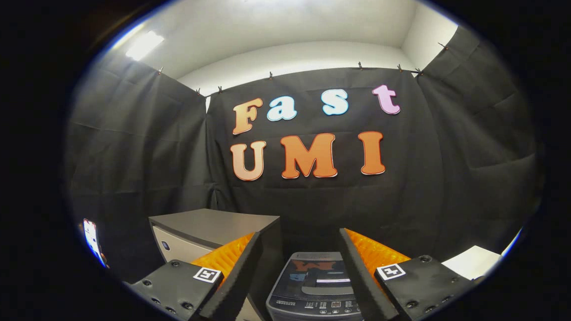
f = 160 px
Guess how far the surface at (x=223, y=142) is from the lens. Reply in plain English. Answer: The surface at (x=223, y=142) lies at roughly 55.0 in from the camera.
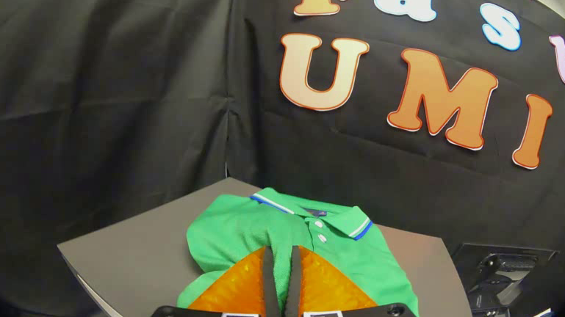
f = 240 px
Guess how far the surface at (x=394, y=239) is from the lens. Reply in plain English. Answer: The surface at (x=394, y=239) lies at roughly 12.8 in from the camera.
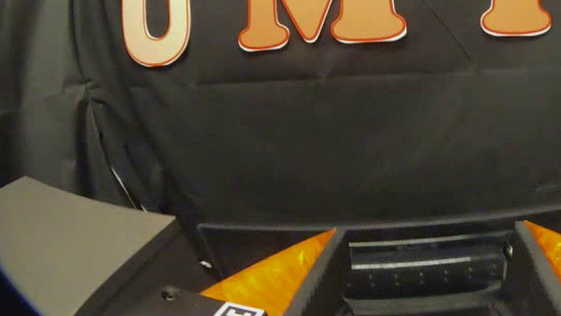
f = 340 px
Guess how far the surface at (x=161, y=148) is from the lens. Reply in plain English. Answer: The surface at (x=161, y=148) lies at roughly 40.6 in from the camera.
